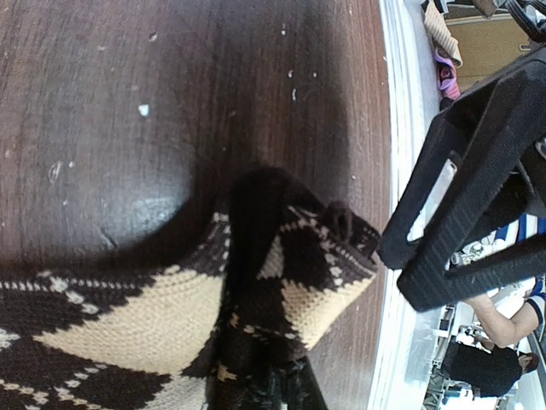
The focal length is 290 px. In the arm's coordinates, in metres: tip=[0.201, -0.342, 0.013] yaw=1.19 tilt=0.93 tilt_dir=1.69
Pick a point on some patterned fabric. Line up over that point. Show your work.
Patterned fabric: pixel (177, 336)
Going straight down, the gripper lands at: (255, 350)
Gap right in the image ≈ -0.036 m
Gap up in the image ≈ 0.021 m
Image right, in the arm's axes = (cos(yaw), sin(yaw)) = (cos(1.19), sin(1.19)) = (0.372, 0.928)
Image up, in the arm's axes = (-sin(yaw), cos(yaw)) = (-0.928, 0.372)
Move = gap right × image right + gap up × image up = -0.036 × (0.372, 0.928) + 0.021 × (-0.928, 0.372) = (-0.033, -0.026) m
New position = tip + move = (0.201, -0.342) + (-0.033, -0.026) = (0.168, -0.368) m
Length of the move = √((-0.033)² + (-0.026)²) = 0.042 m
Lined up to begin with (within 0.02 m)? 0.042 ≥ 0.02, so no
